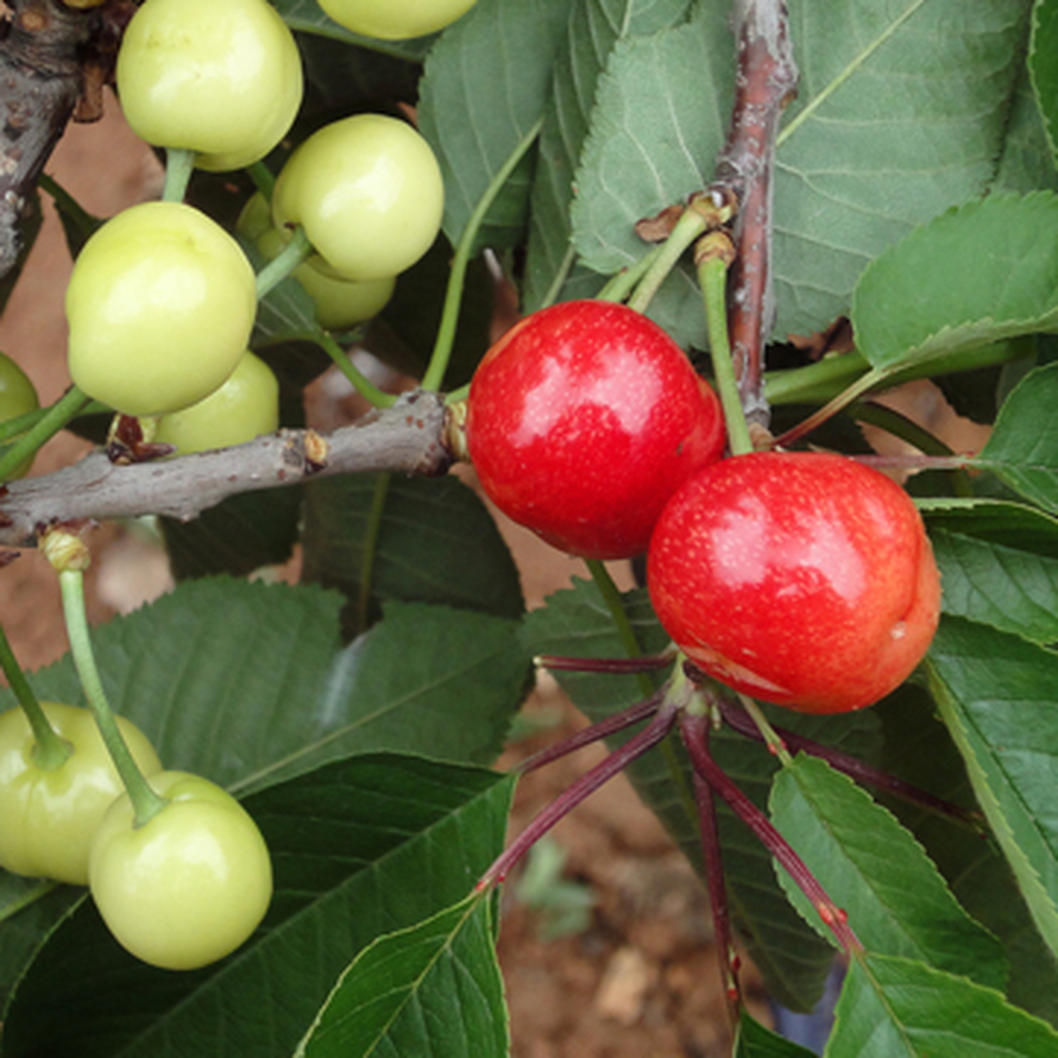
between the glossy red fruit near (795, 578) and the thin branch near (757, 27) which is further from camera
the thin branch

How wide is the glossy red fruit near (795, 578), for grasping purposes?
0.9 inches

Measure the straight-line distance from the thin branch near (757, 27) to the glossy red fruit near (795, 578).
2.1 inches

